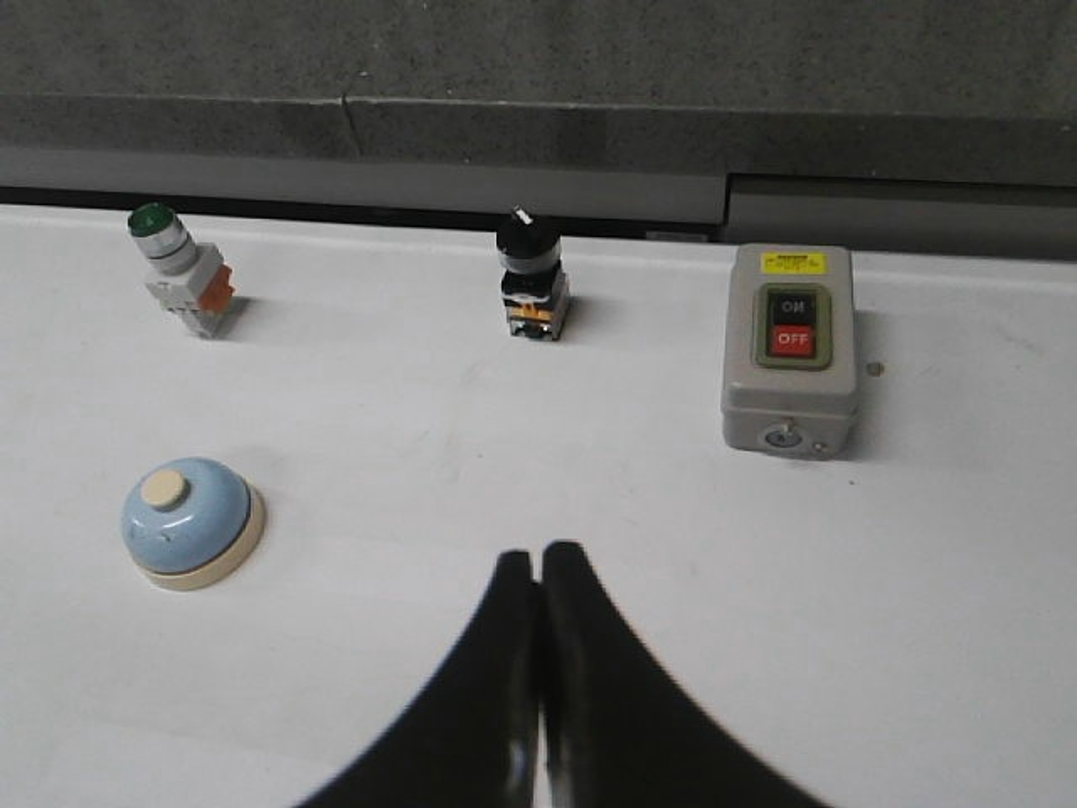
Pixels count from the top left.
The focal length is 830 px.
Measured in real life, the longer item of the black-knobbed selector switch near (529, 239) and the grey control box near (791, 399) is the grey control box.
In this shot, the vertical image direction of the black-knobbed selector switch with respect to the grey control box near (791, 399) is up.
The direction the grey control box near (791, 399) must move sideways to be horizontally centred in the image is left.
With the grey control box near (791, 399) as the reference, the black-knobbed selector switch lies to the left in the picture.
